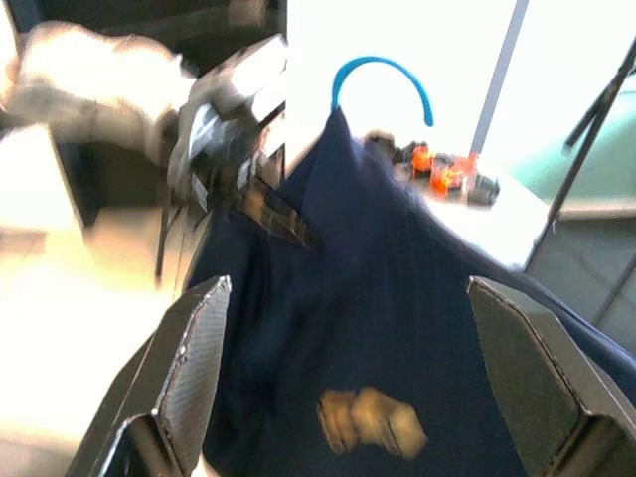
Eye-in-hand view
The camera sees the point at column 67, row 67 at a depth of 27.0 centimetres.
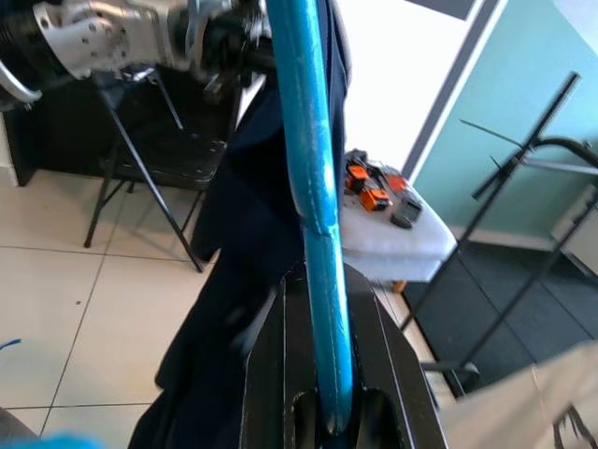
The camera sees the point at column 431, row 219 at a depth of 137.2 centimetres.
